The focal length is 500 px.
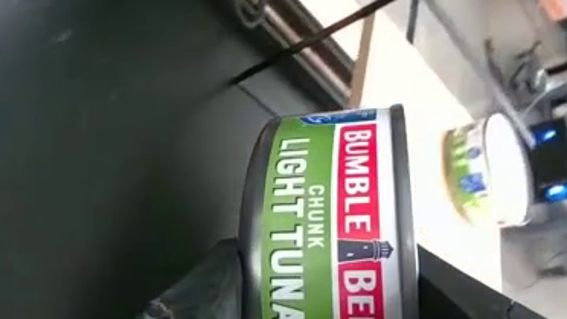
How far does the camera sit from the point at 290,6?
0.50m

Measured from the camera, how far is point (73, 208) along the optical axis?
12.05 inches

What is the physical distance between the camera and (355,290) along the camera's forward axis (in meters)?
0.09

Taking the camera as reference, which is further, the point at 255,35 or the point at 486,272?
the point at 255,35

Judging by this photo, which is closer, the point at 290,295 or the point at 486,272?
the point at 290,295

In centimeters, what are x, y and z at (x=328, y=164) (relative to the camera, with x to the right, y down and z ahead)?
(0.9, 0.1, 9.8)

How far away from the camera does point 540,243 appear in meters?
3.35

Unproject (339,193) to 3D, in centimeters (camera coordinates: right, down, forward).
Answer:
(1.0, 0.6, 9.4)

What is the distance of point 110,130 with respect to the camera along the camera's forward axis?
34.0 cm

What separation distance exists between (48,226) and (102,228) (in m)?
0.04

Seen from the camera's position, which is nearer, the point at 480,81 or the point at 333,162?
the point at 333,162

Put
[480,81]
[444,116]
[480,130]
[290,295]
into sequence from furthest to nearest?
[480,81], [444,116], [480,130], [290,295]

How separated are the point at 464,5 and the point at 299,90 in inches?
132.37

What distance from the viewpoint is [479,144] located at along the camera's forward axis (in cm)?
35.2

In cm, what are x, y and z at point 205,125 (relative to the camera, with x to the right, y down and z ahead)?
(-6.4, -2.7, 40.5)

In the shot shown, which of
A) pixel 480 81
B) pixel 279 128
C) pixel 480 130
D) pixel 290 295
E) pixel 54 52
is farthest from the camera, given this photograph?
pixel 480 81

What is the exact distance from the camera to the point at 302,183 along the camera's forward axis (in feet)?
0.32

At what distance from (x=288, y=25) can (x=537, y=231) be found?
3005 millimetres

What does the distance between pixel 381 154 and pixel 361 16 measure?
0.940 feet

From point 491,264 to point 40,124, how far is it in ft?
1.12

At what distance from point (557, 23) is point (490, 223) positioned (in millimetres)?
4935

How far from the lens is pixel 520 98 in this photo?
376.0cm

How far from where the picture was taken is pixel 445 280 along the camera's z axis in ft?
0.27
